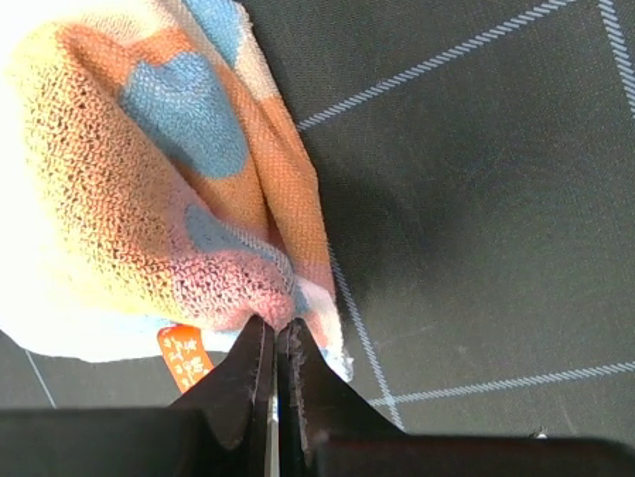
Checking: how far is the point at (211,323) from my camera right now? 13.8 centimetres
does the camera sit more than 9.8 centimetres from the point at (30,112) yes
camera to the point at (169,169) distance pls 15.2 centimetres
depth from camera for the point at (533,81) 16.3 centimetres
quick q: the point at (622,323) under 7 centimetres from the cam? no
